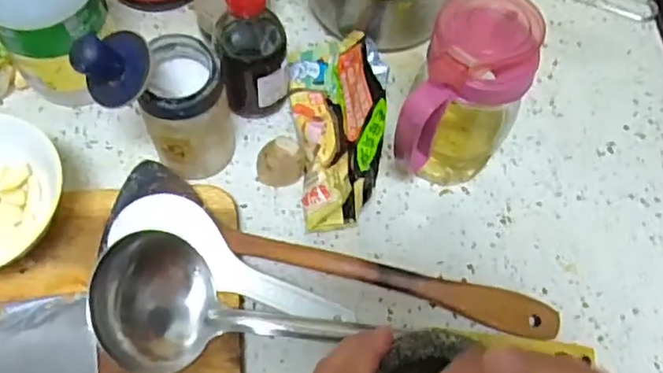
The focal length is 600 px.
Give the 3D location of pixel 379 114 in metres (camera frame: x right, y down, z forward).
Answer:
(0.039, -0.059, 0.489)

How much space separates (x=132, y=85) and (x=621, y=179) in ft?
1.371

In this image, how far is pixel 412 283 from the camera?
17.89 inches

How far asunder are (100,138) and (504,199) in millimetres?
356

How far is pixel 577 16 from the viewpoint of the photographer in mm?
617

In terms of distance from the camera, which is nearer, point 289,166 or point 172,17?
point 289,166

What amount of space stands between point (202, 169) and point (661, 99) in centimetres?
43.8

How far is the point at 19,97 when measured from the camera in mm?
536

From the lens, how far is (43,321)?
0.430 metres

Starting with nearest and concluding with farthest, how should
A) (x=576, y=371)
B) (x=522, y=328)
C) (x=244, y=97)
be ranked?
1. (x=576, y=371)
2. (x=522, y=328)
3. (x=244, y=97)

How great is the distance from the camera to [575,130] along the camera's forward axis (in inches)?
21.94

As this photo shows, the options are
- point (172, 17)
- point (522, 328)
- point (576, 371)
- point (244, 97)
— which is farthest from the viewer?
point (172, 17)

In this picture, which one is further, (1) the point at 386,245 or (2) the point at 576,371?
(1) the point at 386,245

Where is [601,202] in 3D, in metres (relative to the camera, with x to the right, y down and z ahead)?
(0.235, 0.014, 0.523)

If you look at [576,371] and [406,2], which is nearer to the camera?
[576,371]

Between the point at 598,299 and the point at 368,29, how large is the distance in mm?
306

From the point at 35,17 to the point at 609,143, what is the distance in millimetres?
496

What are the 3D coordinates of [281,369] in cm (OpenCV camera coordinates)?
(-3.7, 13.6, 44.7)

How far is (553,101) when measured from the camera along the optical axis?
57.0 cm

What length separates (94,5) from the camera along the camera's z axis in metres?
0.475

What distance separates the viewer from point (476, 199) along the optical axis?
0.519m

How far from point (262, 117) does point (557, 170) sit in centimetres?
26.8

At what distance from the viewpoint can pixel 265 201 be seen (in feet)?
1.653
